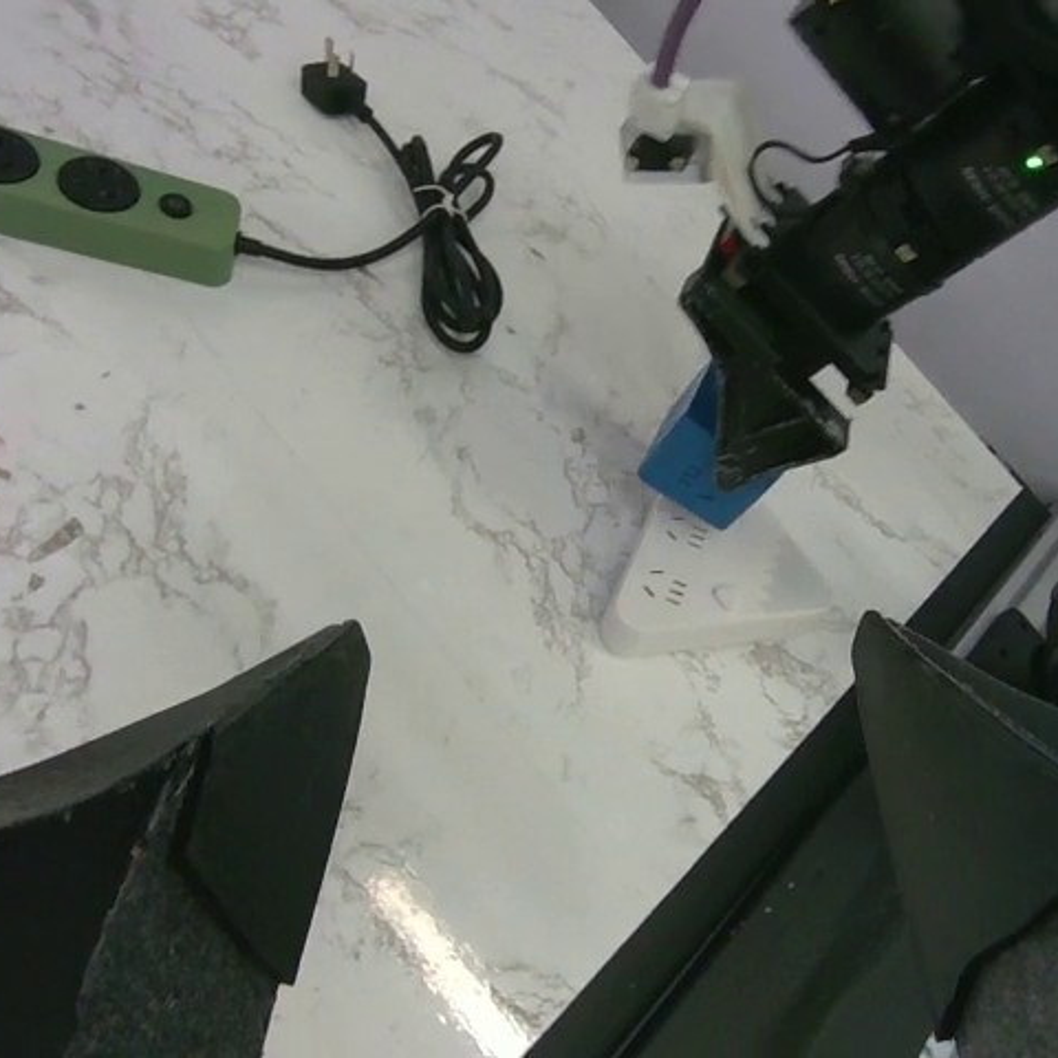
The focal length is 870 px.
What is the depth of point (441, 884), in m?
0.380
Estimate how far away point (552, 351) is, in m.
0.563
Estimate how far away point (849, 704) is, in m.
0.540
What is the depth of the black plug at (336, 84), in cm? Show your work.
Physical size ≈ 4.1 cm
Opposite edges: (313, 65), (364, 107)
Size in the image = √((364 − 313)² + (107 − 65)²) = 66 px
Distance = focal length × physical size / size in the image = 870 × 4.1 / 66 = 54.0 cm
